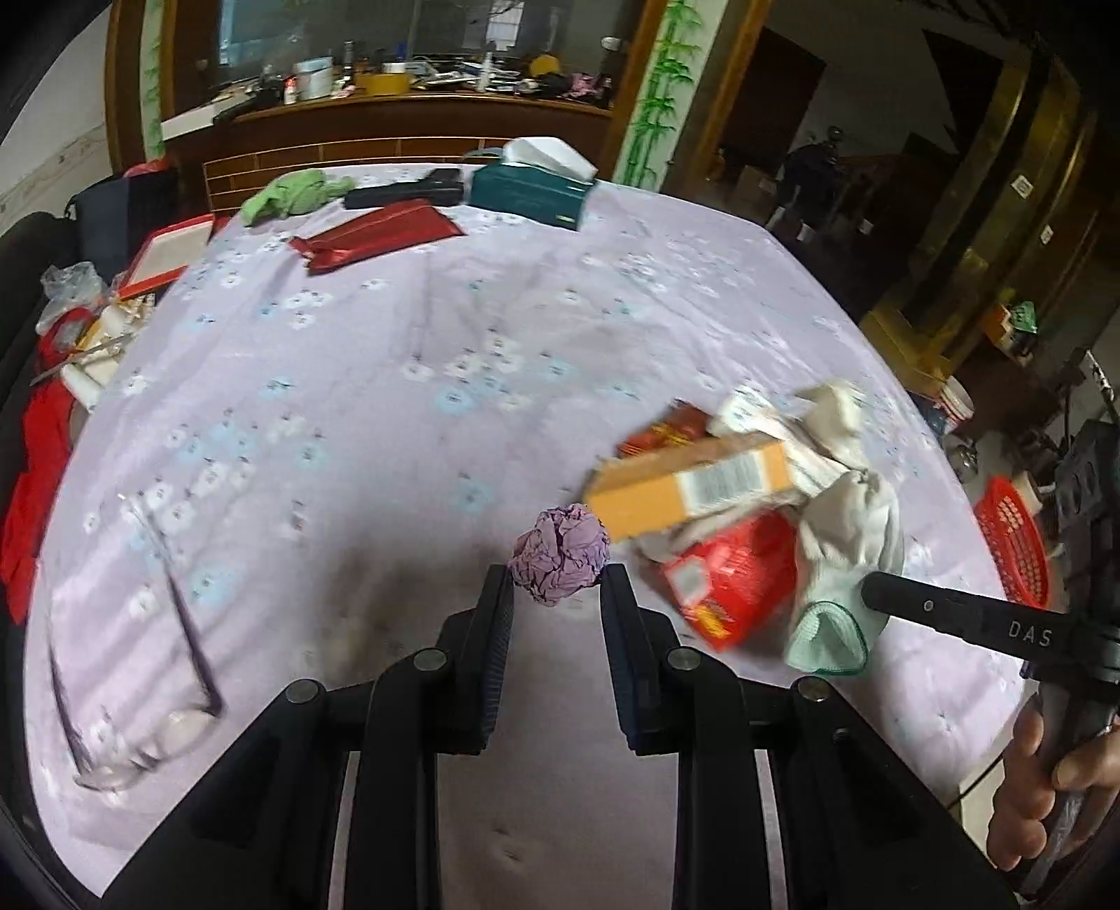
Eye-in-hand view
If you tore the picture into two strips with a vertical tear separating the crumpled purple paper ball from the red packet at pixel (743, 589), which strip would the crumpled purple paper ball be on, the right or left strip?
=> left
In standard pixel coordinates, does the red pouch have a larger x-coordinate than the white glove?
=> no
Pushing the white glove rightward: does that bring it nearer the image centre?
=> no
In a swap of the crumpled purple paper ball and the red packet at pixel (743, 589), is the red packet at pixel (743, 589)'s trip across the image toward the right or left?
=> left
